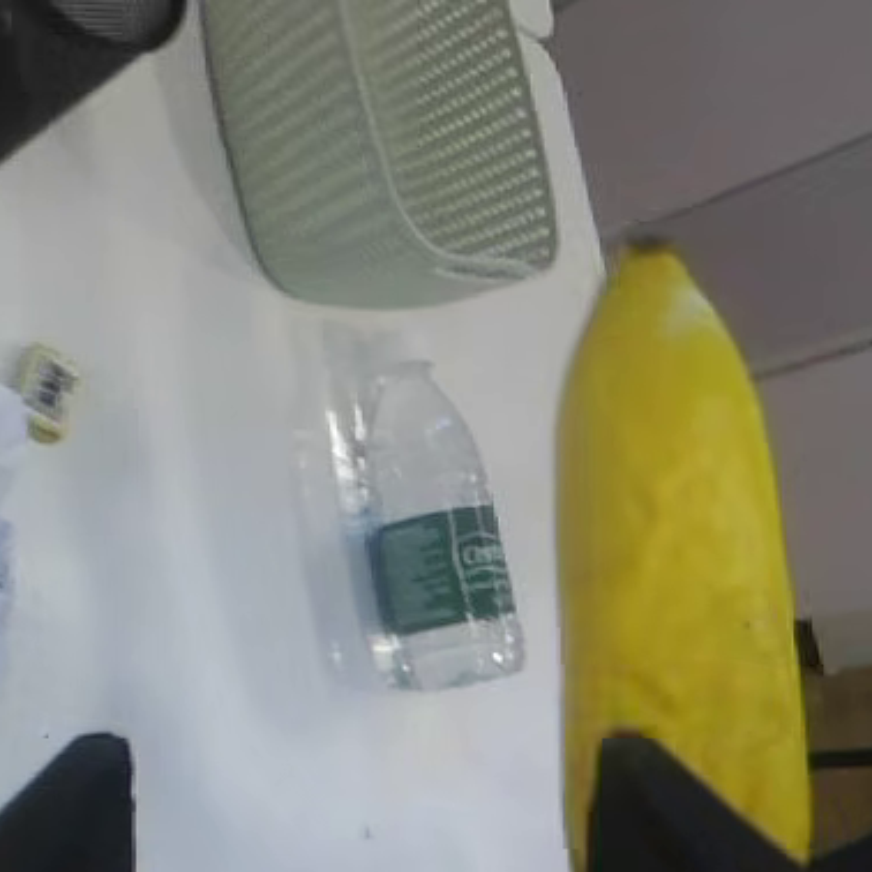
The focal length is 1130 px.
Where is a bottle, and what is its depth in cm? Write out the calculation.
Location: (448, 633)
Edges: (387, 375), (456, 686)
Apparent size = √((456 - 387)² + (686 - 375)²) = 319 px
Actual size ≈ 15.1 cm
Distance = focal length · actual size / apparent size = 1130 · 15.1 / 319 = 53.5 cm
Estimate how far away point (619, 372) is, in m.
0.178
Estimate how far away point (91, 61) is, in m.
0.363
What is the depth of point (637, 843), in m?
0.102
